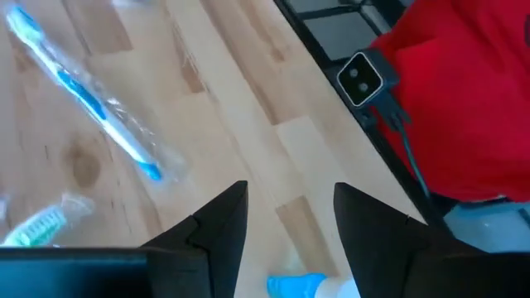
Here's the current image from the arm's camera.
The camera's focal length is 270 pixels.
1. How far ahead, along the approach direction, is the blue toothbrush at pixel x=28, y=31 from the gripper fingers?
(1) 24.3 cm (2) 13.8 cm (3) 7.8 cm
2
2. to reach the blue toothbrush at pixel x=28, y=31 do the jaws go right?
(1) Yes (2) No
2
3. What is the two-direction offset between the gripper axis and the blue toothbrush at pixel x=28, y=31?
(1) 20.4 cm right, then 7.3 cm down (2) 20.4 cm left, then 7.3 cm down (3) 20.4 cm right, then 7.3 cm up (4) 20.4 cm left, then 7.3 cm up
4
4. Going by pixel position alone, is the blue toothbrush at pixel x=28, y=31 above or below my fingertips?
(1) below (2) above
2
